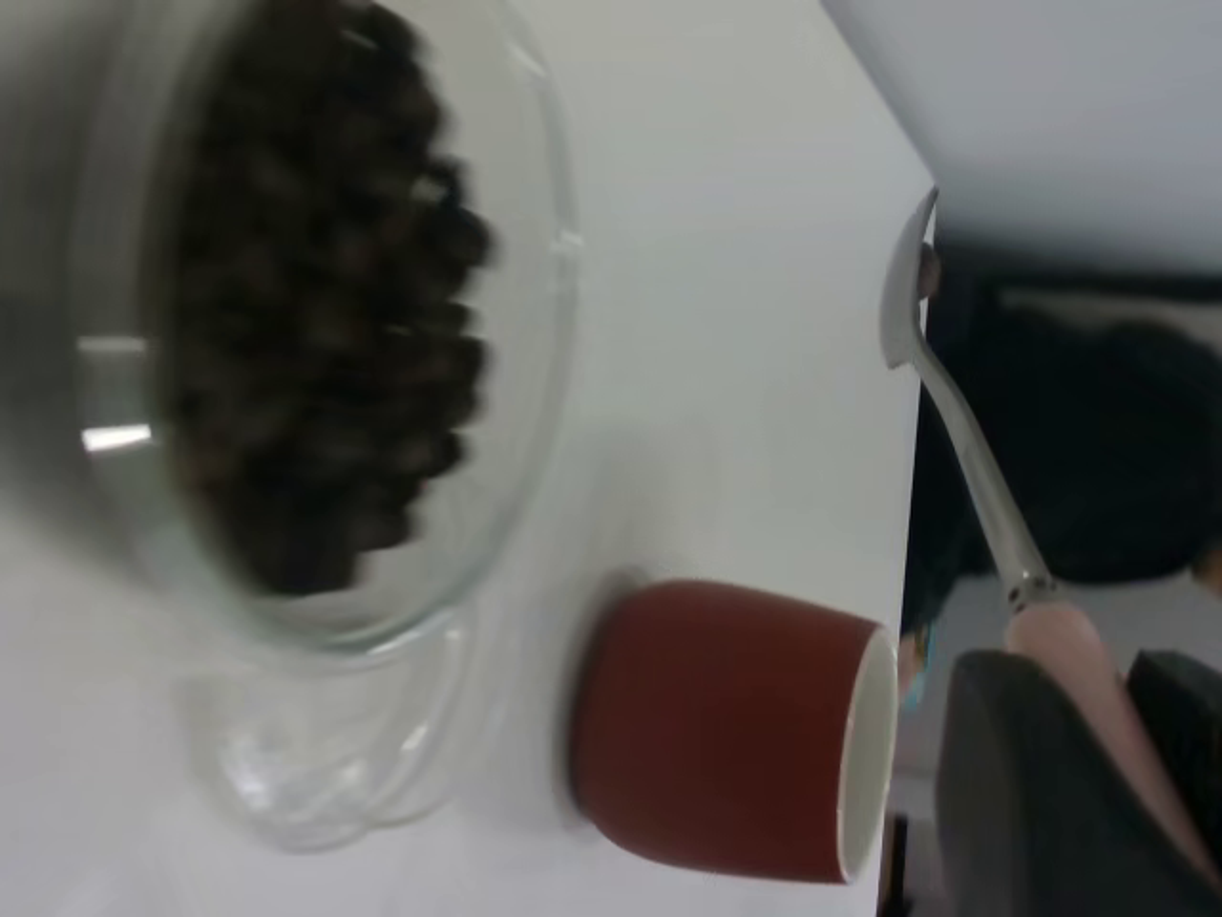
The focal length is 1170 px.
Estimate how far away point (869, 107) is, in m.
0.714
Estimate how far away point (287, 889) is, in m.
0.253
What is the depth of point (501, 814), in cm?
33.8
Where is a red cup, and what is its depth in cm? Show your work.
Position in the image: (736, 711)
Edges: (711, 869), (757, 592)
Span in pixels = √((757 - 711)² + (869 - 592)²) = 281 px
True span ≈ 8.7 cm
Distance = focal length · true span / span in pixels = 1170 · 8.7 / 281 = 36.2 cm
